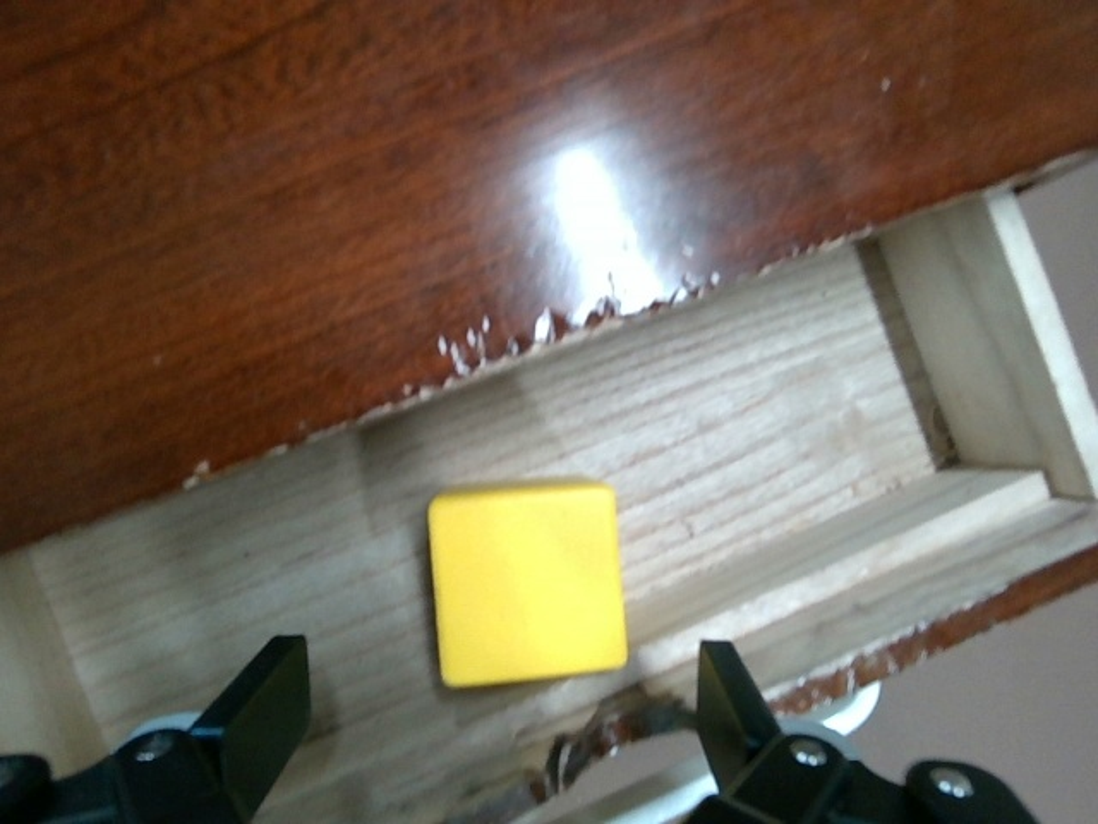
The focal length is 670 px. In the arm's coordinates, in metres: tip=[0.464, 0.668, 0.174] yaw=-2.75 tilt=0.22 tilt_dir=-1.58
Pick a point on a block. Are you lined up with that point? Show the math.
Block: pixel (524, 581)
Spot straight below the gripper: (508, 645)
Error right in the image ~ 0.005 m
Error up in the image ~ 0.016 m
Image right, in the arm's axes = (cos(yaw), sin(yaw)) = (cos(-2.75), sin(-2.75)) = (-0.924, -0.382)
Image up, in the arm's axes = (-sin(yaw), cos(yaw)) = (0.382, -0.924)
Move = error right * image right + error up * image up = 0.005 * (-0.924, -0.382) + 0.016 * (0.382, -0.924) = (0.001, -0.017) m
New position = tip + move = (0.464, 0.668) + (0.001, -0.017) = (0.465, 0.651) m
Distance to move = sqrt(0.001**2 + (-0.017)**2) = 0.017 m
Lined up (within 0.02 m)? 0.017 < 0.02, so yes
